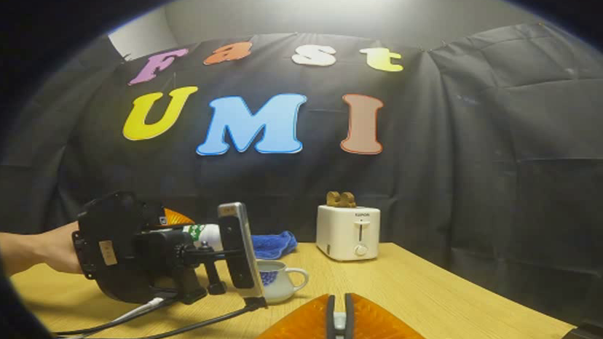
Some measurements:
Tell me the distance from the camera to the surface at (403,224). (Unit: cm) Say it as you would aloud. Seventy-two centimetres.
Order the surface at (476,89) and the surface at (492,337) by distance to the camera: which is closest? The surface at (492,337).
distance from the surface at (403,224) to the surface at (351,42) (cm)? Say it as you would aloud. One hundred three centimetres.
Which is farther out, the surface at (200,331) or the surface at (171,62)? The surface at (171,62).
Taking depth into account, what's the distance between the surface at (492,337) and the surface at (200,331) (cm)? Say it as you would aloud. Thirty-four centimetres.
For this photo, is the surface at (175,295) or the surface at (351,42) closer to the camera? The surface at (175,295).
